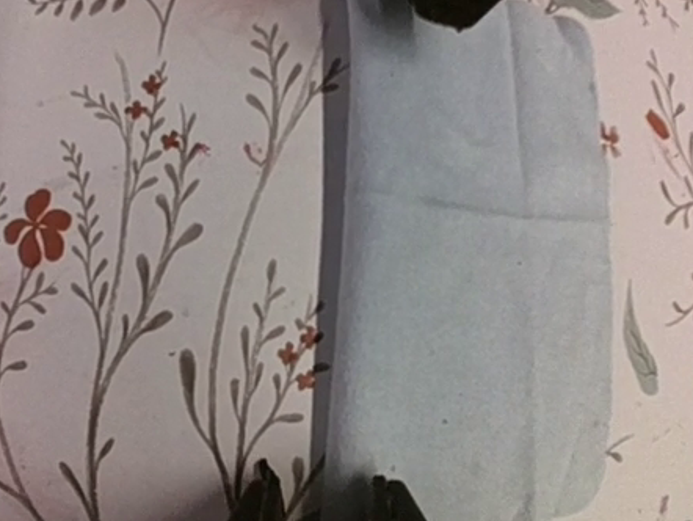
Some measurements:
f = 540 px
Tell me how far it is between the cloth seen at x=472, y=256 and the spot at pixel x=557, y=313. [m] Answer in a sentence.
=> The real-world distance between the cloth seen at x=472, y=256 and the spot at pixel x=557, y=313 is approximately 0.03 m.
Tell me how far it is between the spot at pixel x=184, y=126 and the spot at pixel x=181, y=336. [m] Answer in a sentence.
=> The real-world distance between the spot at pixel x=184, y=126 and the spot at pixel x=181, y=336 is approximately 0.04 m.
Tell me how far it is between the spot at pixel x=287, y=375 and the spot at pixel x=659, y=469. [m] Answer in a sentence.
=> The real-world distance between the spot at pixel x=287, y=375 and the spot at pixel x=659, y=469 is approximately 0.11 m.
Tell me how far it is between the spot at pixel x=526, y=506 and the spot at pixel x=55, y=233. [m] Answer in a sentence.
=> The real-world distance between the spot at pixel x=526, y=506 and the spot at pixel x=55, y=233 is approximately 0.12 m.
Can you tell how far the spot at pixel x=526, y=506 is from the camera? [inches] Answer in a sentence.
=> The range from the camera to the spot at pixel x=526, y=506 is 4 in.
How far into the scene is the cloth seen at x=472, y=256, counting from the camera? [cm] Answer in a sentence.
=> The camera is separated from the cloth seen at x=472, y=256 by 12 cm.
